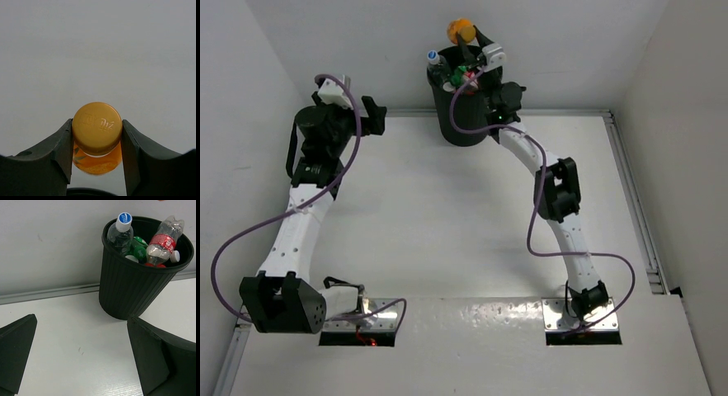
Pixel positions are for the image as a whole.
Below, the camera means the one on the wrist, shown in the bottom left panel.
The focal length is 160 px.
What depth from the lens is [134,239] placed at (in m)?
0.443

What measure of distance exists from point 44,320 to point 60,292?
0.138 meters

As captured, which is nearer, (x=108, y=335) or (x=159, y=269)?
(x=159, y=269)

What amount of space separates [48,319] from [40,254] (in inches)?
8.93

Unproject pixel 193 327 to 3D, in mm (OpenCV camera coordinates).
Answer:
(345, 109, 601)

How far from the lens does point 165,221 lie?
0.421 meters

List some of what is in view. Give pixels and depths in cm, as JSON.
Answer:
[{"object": "white table", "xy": [69, 318], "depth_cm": 55.6}]

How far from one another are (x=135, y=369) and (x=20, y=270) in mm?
505

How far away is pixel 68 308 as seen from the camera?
58.3cm

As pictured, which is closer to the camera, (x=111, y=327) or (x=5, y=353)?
(x=5, y=353)

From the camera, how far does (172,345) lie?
7.6cm

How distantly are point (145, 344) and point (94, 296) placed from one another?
529mm

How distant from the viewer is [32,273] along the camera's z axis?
0.580 m

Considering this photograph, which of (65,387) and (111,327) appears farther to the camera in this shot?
(111,327)

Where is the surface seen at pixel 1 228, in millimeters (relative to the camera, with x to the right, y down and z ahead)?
(-275, -198, 435)

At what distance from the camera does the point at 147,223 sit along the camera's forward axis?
50.3 cm

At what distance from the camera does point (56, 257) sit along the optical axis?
22.05 inches

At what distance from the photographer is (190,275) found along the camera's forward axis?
79.4 centimetres
